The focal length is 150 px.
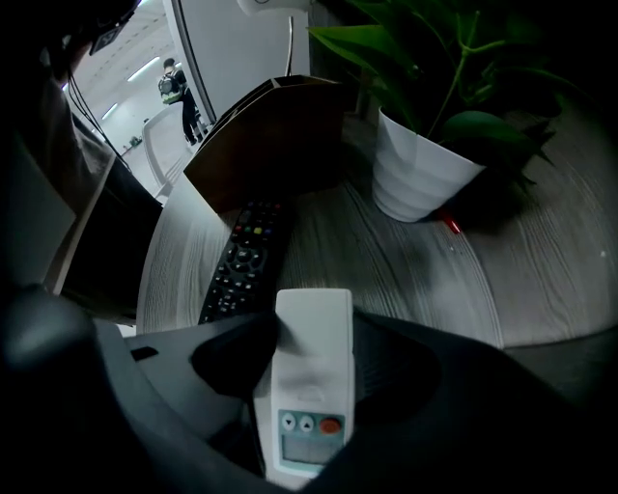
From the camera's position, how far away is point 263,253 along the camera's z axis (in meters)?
0.110

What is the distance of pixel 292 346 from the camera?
83mm

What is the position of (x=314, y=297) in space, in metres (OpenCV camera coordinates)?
(0.000, 0.037, 0.095)

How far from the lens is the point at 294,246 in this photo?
0.137 meters

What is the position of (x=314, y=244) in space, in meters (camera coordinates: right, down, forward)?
(0.000, 0.001, 0.137)

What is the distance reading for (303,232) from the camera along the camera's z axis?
144 mm

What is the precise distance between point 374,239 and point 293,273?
0.267 feet

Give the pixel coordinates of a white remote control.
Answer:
(311, 387)

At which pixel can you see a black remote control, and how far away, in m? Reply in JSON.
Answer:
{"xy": [241, 260], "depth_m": 0.107}

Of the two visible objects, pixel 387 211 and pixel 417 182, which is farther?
pixel 387 211

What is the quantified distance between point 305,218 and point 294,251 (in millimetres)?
39

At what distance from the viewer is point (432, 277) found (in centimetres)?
11.1

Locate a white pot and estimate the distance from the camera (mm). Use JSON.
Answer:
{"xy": [420, 178], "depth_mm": 87}

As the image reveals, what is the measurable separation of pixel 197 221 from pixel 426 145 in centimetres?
26.4

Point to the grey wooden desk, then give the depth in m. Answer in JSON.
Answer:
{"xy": [414, 281], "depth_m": 0.112}

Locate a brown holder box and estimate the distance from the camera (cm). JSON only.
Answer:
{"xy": [266, 135], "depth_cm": 10.2}

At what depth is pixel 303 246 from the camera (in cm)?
13.6

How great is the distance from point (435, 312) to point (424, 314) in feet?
0.042

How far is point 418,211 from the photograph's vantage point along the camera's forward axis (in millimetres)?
117

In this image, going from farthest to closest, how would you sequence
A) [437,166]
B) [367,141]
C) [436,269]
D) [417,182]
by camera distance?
[367,141] > [436,269] > [417,182] > [437,166]

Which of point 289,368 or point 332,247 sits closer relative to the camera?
point 289,368

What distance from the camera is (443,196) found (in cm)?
9.0
